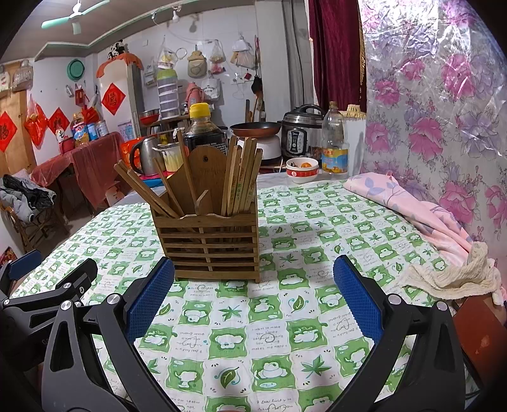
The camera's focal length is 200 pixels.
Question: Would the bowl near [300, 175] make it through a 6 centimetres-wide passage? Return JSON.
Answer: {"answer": false}

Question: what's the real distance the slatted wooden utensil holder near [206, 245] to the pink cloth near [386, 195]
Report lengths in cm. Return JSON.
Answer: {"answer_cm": 45}

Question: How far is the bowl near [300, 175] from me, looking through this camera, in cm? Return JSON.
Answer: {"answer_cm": 64}

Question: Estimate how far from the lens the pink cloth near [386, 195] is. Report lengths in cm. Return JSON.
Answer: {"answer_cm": 42}

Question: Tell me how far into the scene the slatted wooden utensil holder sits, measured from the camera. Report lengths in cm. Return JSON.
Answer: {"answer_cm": 25}

